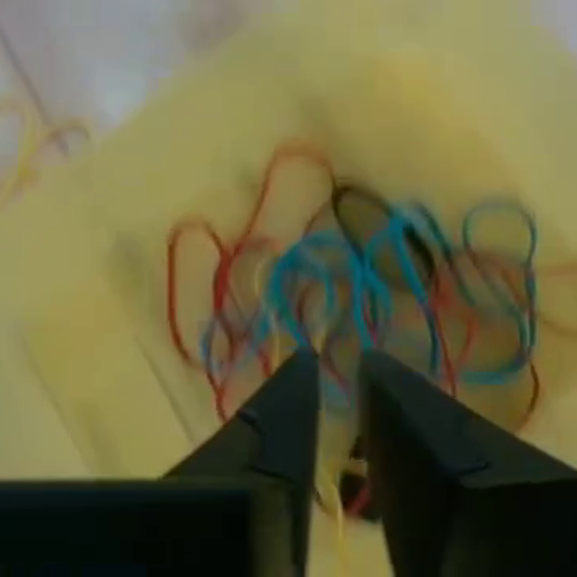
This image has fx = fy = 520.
Query: fingertips to the yellow bin at (447, 106) under 40 cm? (Y/N)
Result: Y
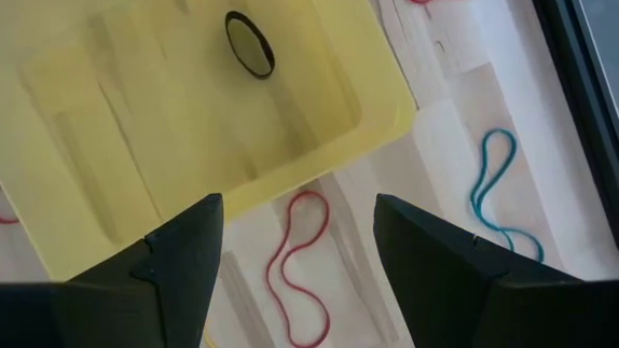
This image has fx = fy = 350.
Query: fingertips to the yellow bin at (126, 123) under 8.8 cm? (Y/N)
Result: N
